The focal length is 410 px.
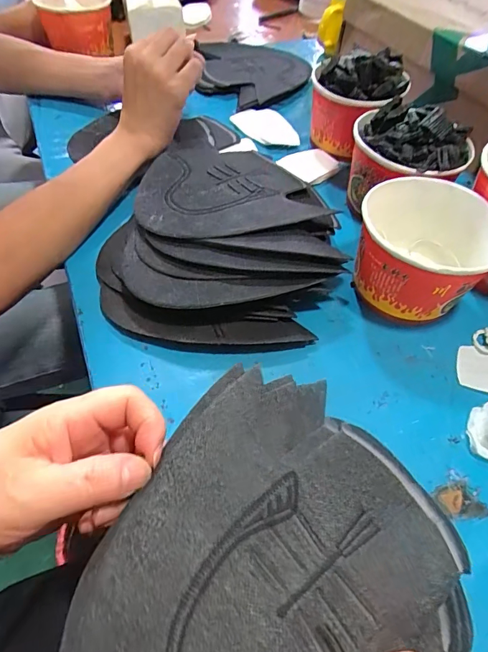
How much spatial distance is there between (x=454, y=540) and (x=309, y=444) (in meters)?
0.086

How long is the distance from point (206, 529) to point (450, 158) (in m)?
0.388

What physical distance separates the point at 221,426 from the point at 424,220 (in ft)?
1.015

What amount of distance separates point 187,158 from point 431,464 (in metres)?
0.368

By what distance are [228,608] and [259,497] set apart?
4.9 centimetres

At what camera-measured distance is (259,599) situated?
0.604 feet

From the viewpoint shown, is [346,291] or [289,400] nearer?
[289,400]

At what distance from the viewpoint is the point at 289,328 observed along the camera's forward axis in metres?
0.359

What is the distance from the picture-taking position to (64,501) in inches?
7.36

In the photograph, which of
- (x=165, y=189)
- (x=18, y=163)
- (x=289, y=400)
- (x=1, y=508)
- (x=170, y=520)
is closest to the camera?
(x=1, y=508)

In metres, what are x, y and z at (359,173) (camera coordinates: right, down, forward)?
(0.124, -0.164, 0.441)

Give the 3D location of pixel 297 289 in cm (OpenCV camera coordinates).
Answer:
(4.6, -3.1, 34.9)

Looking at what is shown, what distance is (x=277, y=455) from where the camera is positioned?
22.0cm

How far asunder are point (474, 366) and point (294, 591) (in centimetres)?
26.1

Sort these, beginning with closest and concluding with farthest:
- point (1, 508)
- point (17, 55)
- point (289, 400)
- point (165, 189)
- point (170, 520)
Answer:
point (1, 508), point (170, 520), point (289, 400), point (165, 189), point (17, 55)

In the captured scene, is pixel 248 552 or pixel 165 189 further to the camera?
pixel 165 189

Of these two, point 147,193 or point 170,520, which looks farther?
point 147,193

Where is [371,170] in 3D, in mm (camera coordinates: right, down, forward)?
(132, -161, 424)

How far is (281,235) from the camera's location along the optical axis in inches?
14.18

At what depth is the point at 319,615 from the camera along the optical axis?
0.600ft

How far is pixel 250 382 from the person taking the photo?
0.240 metres

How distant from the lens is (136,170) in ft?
1.471

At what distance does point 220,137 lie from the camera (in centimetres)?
55.3
